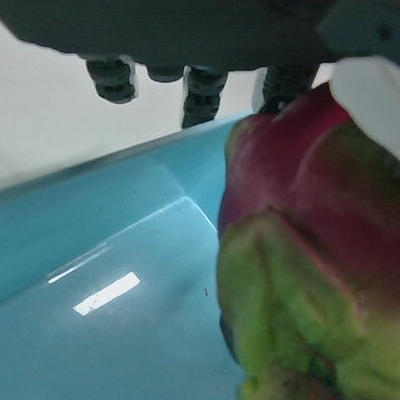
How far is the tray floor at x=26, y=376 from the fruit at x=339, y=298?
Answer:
About 7 in.
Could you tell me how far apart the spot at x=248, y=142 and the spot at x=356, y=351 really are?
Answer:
It's about 2 in.
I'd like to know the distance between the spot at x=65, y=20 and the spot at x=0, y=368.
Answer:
About 7 in apart.
